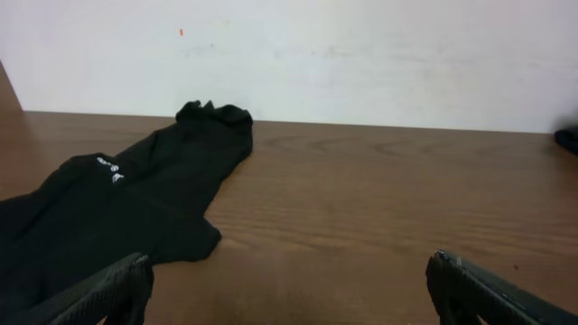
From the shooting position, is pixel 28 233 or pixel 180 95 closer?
pixel 28 233

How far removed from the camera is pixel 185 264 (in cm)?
29.4

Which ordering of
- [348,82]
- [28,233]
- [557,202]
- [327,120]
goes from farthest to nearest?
[327,120], [348,82], [557,202], [28,233]

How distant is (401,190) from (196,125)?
354mm

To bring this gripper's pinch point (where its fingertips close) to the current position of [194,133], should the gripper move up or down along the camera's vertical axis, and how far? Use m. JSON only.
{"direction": "up", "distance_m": 0.085}

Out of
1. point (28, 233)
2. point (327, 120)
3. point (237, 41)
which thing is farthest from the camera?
point (327, 120)

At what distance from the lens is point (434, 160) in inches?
20.02

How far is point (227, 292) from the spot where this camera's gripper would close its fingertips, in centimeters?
20.3

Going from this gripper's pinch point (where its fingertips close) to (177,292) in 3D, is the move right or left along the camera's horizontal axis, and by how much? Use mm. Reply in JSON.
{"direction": "left", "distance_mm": 104}

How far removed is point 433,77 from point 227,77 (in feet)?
1.329

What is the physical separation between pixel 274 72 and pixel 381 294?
432mm

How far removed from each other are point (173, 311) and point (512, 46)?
0.690 m

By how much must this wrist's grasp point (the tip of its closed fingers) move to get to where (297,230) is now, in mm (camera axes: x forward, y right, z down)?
(249, 8, 45)

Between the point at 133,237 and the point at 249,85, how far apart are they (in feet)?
1.192

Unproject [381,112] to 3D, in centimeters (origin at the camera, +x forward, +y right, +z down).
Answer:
(61.0, 18.8, -10.6)

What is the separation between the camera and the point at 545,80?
58.1 cm

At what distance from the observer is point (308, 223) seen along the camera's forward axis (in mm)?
356

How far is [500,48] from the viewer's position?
1.795 ft

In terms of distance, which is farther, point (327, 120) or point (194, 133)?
point (327, 120)

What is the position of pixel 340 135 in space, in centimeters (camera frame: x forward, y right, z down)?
(57.5, 9.7, -5.3)

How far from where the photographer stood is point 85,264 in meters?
0.282

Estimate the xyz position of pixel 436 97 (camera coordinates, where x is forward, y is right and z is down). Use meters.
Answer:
(0.595, 0.296, -0.135)

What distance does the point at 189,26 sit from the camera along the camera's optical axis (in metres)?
0.522

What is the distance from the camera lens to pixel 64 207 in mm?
338

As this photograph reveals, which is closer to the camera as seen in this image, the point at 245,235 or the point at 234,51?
the point at 245,235

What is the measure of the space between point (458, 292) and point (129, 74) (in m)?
0.638

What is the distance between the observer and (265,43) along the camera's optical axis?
53.8 cm
